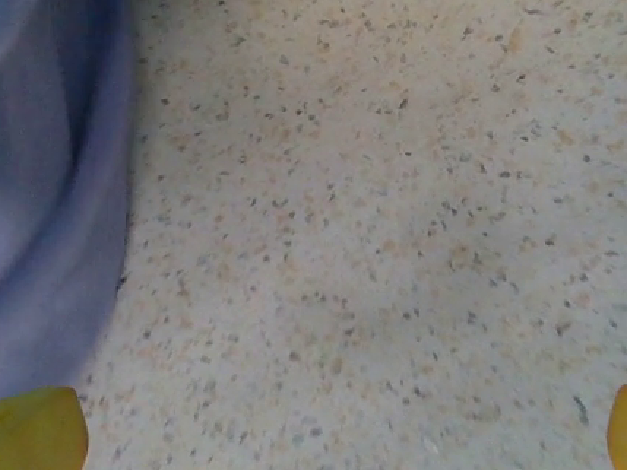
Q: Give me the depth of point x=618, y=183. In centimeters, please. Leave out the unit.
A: 16.4
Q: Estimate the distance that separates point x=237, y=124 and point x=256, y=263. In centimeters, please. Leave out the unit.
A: 4.7
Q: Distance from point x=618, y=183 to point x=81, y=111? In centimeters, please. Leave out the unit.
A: 16.9
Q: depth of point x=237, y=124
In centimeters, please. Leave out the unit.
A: 19.1
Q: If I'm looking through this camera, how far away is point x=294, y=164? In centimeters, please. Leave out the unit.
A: 18.6
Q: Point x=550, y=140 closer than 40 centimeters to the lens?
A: Yep
